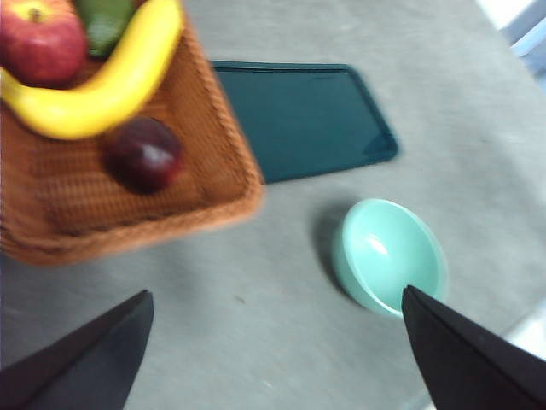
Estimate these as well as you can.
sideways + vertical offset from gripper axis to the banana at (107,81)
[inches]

left: 5.8, up: 2.1

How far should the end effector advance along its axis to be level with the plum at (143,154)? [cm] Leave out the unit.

19.0

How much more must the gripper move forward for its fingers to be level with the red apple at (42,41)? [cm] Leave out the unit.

21.2

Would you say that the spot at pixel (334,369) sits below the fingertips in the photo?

yes

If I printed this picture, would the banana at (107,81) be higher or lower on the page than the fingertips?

higher

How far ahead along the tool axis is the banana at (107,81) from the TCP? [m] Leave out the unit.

0.239

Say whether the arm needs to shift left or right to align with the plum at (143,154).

left

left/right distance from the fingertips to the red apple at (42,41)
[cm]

left: 17.9

